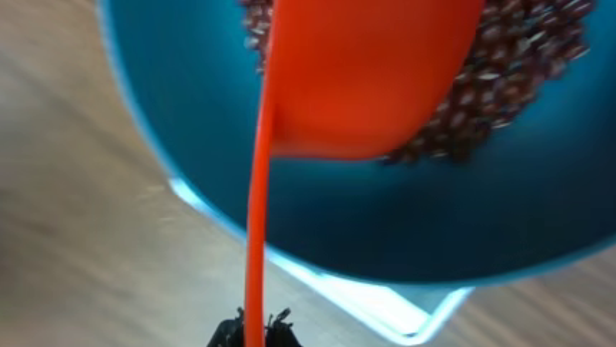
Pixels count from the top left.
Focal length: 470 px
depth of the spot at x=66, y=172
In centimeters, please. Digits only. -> 29.5
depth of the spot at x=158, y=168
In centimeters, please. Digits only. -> 26.8
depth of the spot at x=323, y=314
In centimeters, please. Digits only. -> 25.1
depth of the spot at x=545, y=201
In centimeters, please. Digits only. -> 13.2
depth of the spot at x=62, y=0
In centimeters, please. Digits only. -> 26.7
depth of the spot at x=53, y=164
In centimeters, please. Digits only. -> 29.7
